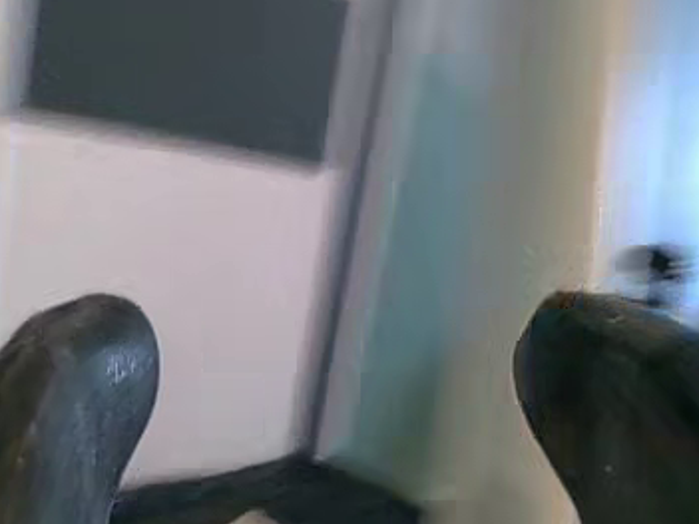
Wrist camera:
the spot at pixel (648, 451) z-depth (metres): 0.08
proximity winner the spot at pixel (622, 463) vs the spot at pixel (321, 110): spot at pixel (622, 463)
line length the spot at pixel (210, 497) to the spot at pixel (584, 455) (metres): 0.80
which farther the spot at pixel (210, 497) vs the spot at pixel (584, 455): spot at pixel (210, 497)
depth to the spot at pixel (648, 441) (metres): 0.08
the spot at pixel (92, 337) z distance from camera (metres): 0.08
